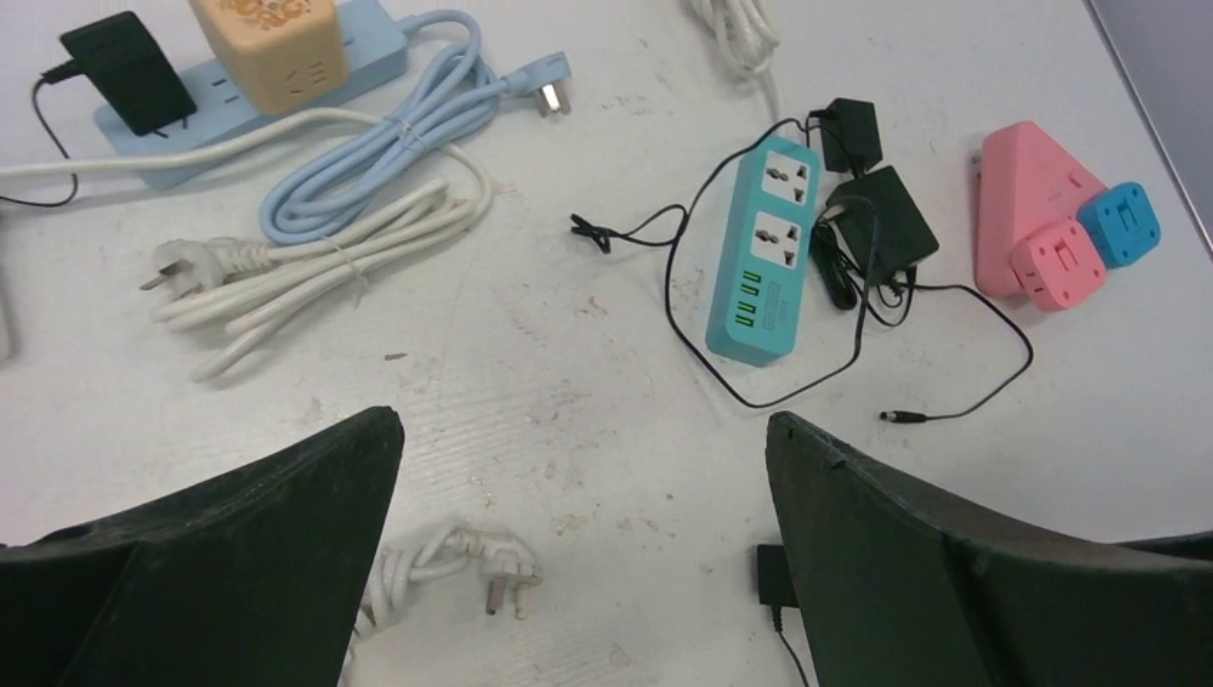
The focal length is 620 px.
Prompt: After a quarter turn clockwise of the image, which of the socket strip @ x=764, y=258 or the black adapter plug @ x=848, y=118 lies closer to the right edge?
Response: the black adapter plug

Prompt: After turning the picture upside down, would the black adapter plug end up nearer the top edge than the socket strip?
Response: no

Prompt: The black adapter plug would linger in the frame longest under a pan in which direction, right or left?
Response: right

